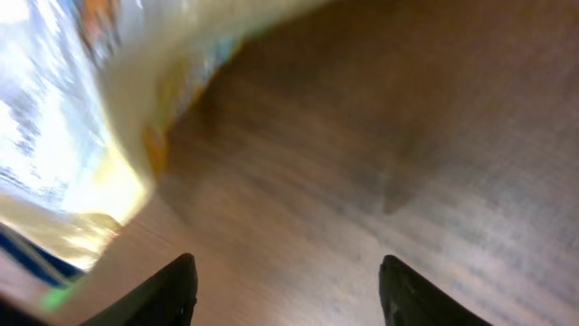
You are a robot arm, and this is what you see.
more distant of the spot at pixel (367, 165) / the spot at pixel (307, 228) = The spot at pixel (307, 228)
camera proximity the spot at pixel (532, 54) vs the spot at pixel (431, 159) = The spot at pixel (532, 54)
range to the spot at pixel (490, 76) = 0.076 m
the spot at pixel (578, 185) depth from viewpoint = 0.082 m
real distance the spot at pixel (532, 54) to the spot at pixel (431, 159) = 0.036 m
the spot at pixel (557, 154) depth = 0.080 m
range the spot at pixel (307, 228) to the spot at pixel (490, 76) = 0.081 m
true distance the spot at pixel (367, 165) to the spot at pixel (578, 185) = 0.058 m
